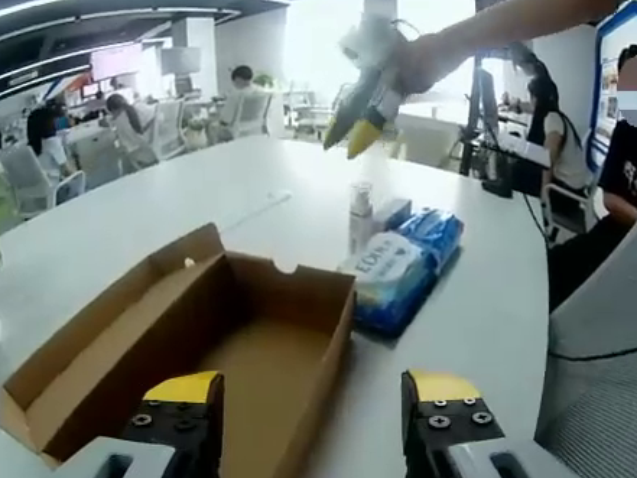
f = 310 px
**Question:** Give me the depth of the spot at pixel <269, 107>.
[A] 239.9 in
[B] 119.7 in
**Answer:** B

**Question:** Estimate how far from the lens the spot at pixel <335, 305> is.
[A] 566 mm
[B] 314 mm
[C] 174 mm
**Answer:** B

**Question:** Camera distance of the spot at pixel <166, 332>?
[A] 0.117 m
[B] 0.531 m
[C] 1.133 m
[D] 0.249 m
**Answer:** D

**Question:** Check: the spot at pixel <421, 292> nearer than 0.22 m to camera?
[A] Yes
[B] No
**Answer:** B

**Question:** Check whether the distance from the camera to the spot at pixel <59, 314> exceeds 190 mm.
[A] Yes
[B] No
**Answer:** A

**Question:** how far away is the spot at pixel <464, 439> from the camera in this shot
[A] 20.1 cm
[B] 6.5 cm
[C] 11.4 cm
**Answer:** B

